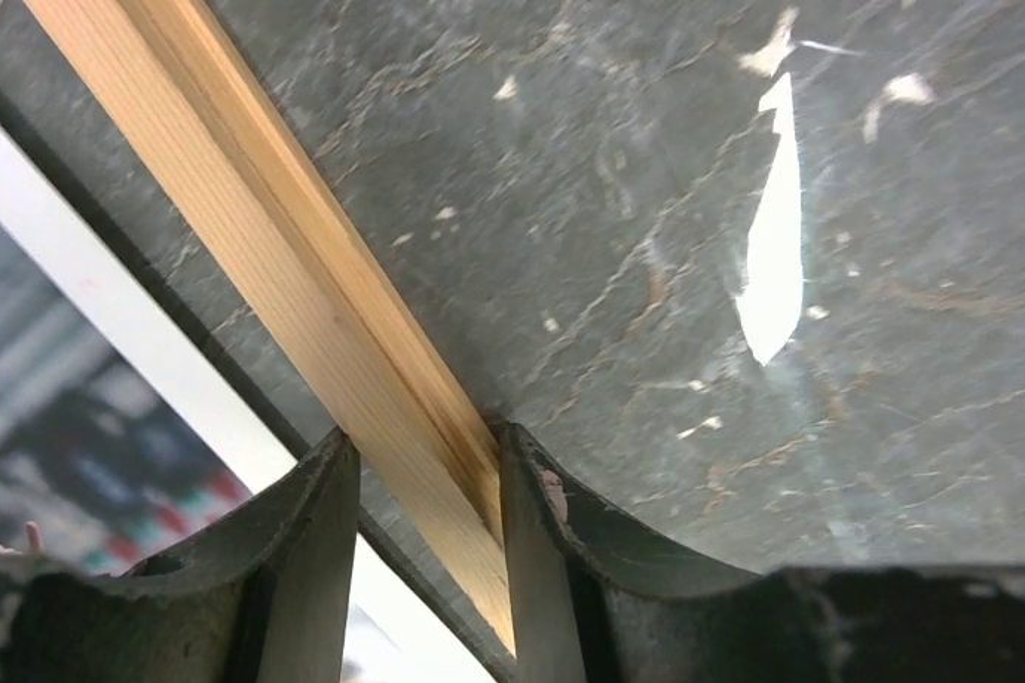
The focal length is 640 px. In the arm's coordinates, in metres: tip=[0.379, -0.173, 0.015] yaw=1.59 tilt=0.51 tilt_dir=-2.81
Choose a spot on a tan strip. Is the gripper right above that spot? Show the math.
Tan strip: pixel (149, 48)
Where the gripper would land: (427, 438)
Offset right in the picture ≈ -0.047 m
Offset up in the picture ≈ 0.083 m
Picture right, in the arm's axes = (cos(yaw), sin(yaw)) = (cos(1.59), sin(1.59)) = (-0.019, 1.000)
Picture up, in the arm's axes = (-sin(yaw), cos(yaw)) = (-1.000, -0.019)
Move = offset right × picture right + offset up × picture up = -0.047 × (-0.019, 1.000) + 0.083 × (-1.000, -0.019) = (-0.082, -0.049) m
Goal = tip + move = (0.379, -0.173) + (-0.082, -0.049) = (0.297, -0.222) m
Distance to move = √((-0.082)² + (-0.049)²) = 0.096 m
Lined up (within 0.02 m)? 0.096 ≥ 0.02, so no
